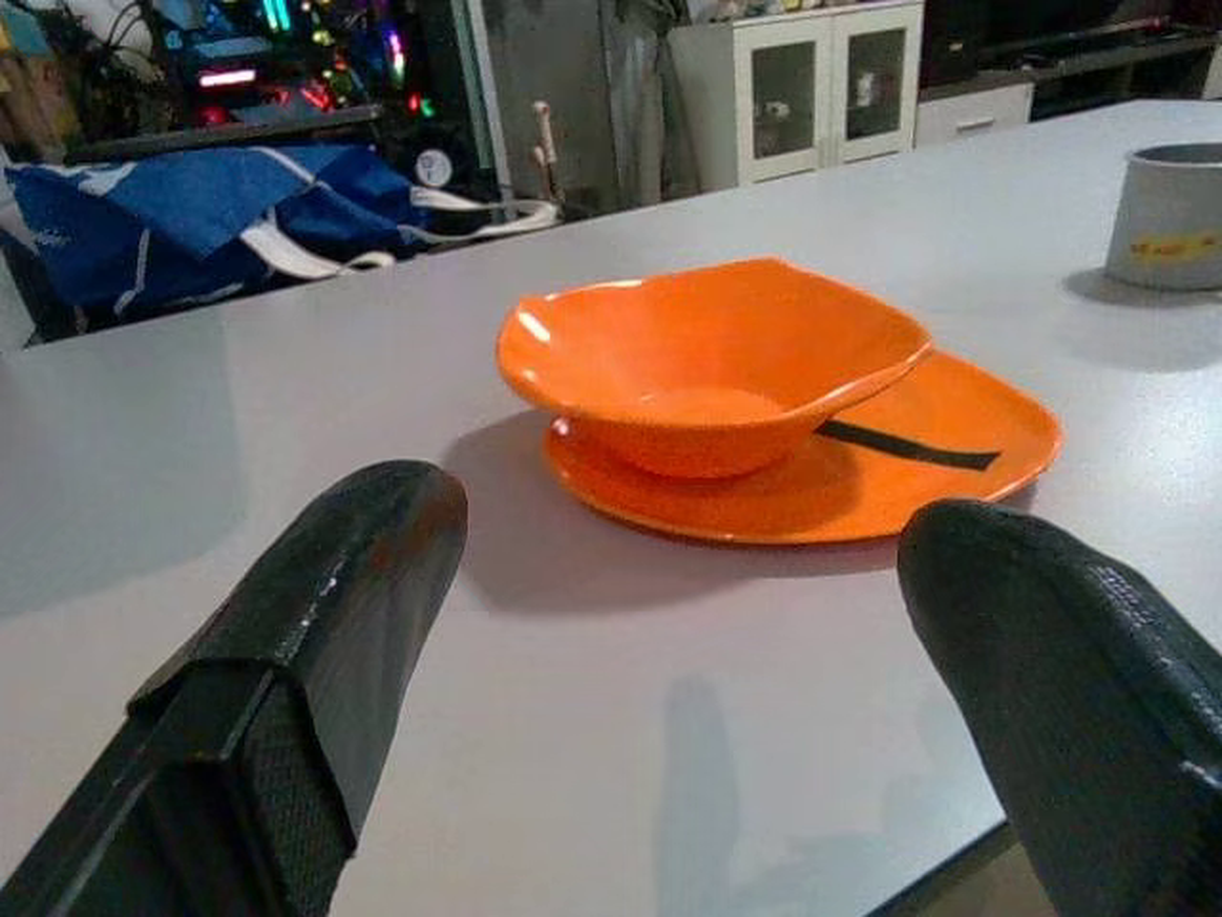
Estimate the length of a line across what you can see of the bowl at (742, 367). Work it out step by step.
True size: about 17.2 cm
Edges: (532, 401), (928, 337)
Apparent size = sqrt((928 - 532)^2 + (401 - 337)^2) = 401 px
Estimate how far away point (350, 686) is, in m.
0.072
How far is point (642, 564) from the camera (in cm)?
30.9
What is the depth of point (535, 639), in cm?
28.0
